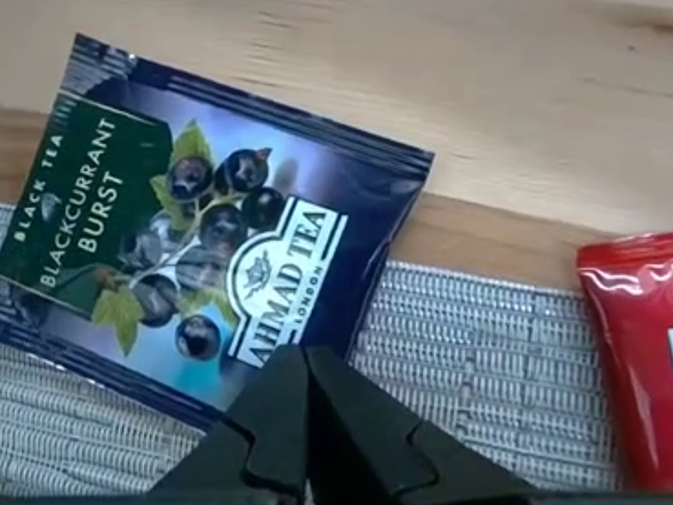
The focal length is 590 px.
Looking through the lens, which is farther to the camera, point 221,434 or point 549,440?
point 549,440

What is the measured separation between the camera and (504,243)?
0.105m

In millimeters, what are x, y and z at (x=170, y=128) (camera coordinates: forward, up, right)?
(111, 24, -32)

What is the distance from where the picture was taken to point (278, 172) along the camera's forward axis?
10.8 centimetres

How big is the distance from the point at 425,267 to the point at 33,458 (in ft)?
0.270

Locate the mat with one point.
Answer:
(81, 427)

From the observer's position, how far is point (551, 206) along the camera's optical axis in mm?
106

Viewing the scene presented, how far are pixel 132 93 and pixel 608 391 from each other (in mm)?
100

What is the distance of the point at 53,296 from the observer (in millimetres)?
108

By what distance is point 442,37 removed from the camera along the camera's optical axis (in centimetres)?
11.1

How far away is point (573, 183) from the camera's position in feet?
0.348

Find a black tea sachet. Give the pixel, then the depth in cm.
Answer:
[190,228], 10.8 cm

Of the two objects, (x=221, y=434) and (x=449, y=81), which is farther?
(x=449, y=81)

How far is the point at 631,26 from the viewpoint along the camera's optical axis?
0.109 m

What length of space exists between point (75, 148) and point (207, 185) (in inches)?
1.14

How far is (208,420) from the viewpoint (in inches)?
4.07

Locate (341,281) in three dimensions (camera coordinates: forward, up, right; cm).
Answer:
(10.5, -0.5, 0.1)
